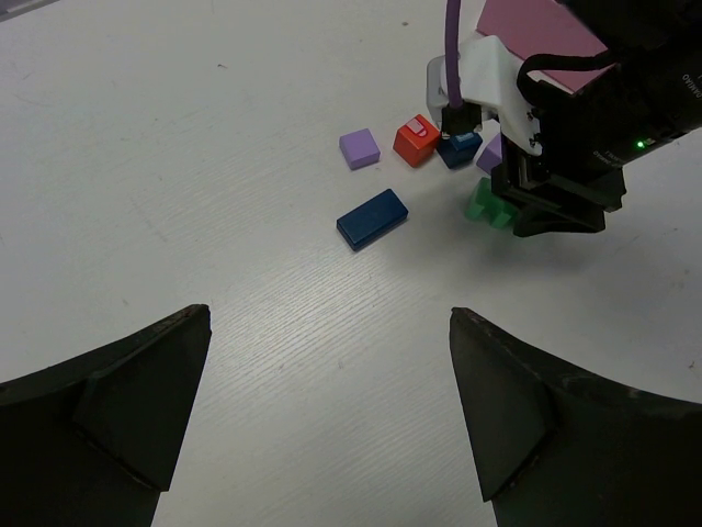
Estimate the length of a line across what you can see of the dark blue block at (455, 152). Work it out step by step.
Real span ≈ 3.5 cm
Opposite edges: (440, 155), (477, 149)
Span in pixels = √((477 - 440)² + (155 - 149)²) = 37 px
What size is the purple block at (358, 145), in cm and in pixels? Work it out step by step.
Real span ≈ 3.3 cm
Opposite edges: (353, 132), (366, 165)
Span in pixels = √((366 - 353)² + (165 - 132)²) = 35 px
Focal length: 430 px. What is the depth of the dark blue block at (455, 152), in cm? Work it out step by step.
Depth = focal length · real span / span in pixels = 430 · 3.5 / 37 = 40.7 cm
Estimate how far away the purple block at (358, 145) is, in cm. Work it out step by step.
Depth = focal length · real span / span in pixels = 430 · 3.3 / 35 = 40.5 cm
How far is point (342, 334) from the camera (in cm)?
36.4
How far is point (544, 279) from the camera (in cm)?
38.6
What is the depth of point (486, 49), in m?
0.254
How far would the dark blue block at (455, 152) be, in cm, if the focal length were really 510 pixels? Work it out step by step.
Depth = focal length · real span / span in pixels = 510 · 3.5 / 37 = 48.2 cm
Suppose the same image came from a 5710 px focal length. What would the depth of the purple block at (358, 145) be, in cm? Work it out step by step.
Depth = focal length · real span / span in pixels = 5710 · 3.3 / 35 = 538.4 cm
